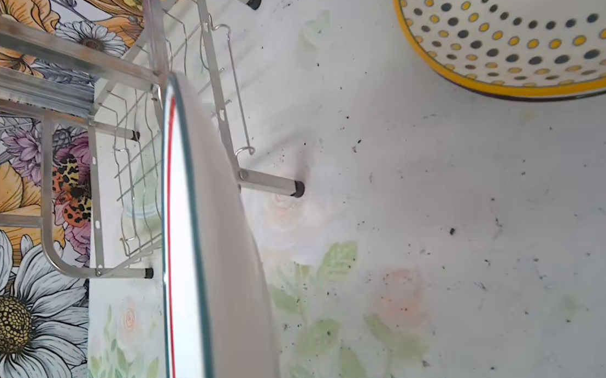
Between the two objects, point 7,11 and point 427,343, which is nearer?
point 427,343

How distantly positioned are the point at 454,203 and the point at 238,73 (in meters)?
0.296

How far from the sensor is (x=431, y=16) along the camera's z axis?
0.273 meters

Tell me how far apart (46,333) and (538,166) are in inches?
32.63

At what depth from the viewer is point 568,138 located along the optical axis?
253 mm

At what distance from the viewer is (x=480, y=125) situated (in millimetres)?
283

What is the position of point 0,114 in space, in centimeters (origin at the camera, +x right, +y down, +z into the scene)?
(-61.5, -14.3, 67.4)

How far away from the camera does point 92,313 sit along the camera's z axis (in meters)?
0.662

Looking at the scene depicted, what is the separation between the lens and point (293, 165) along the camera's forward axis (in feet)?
1.272

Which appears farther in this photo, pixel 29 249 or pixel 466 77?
pixel 29 249

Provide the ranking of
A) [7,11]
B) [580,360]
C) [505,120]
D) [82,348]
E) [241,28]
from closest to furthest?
[580,360] → [505,120] → [241,28] → [7,11] → [82,348]

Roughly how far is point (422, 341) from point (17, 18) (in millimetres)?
727

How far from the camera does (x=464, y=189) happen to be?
283 millimetres

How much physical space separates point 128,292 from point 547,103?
0.592m

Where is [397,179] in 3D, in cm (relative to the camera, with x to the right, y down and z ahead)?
(7.4, -0.6, 31.5)

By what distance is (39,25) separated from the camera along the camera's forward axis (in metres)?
0.585

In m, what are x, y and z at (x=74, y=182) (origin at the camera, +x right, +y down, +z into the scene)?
(-0.517, -0.013, 0.763)

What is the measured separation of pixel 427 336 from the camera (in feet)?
0.936

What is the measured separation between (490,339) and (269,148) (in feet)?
0.855

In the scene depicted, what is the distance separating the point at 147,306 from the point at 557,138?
0.531m

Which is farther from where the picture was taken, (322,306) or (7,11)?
(7,11)

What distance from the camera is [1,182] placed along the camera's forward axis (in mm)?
653

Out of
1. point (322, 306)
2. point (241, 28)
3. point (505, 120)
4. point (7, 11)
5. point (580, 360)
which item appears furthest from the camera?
point (7, 11)
